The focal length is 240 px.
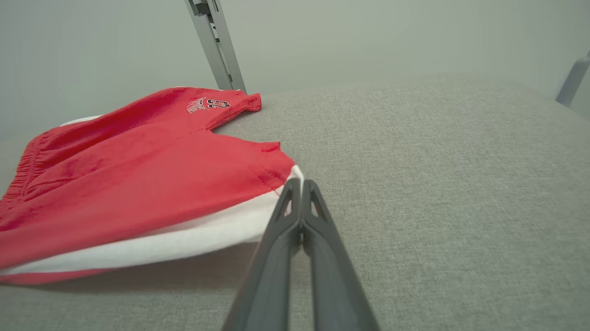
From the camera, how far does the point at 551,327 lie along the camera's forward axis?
11.5cm

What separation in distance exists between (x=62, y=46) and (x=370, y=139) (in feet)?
2.820

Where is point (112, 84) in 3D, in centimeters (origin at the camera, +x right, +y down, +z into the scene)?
(-54.1, -24.0, 68.9)

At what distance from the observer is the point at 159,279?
16.6cm

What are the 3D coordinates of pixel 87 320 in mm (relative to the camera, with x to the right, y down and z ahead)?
(-139, 105, 152)

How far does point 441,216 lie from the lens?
0.563 feet

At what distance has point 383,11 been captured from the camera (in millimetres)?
559

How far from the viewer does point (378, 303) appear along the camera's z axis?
0.452ft

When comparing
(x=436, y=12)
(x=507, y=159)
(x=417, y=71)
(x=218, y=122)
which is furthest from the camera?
(x=417, y=71)

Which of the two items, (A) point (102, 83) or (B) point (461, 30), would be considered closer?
(B) point (461, 30)

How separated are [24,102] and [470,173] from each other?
1.173 meters

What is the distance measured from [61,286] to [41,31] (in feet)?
2.606

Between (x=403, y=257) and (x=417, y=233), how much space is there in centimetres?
2.2

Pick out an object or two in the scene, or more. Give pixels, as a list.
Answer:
- garment (128, 186)

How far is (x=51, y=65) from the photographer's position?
651 millimetres

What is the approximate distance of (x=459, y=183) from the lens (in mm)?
191

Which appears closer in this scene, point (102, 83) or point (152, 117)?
point (152, 117)

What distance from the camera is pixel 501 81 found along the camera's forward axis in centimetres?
32.4
